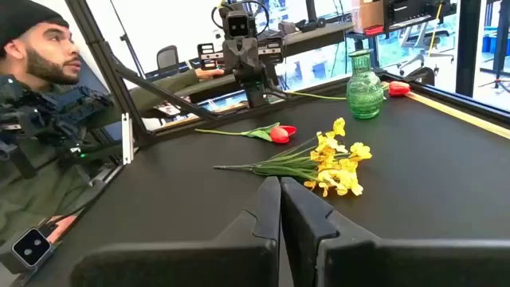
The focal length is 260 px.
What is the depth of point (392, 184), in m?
0.345
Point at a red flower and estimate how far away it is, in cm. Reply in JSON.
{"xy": [282, 131], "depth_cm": 54.3}
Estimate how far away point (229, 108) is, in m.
0.809
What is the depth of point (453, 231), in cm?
26.1
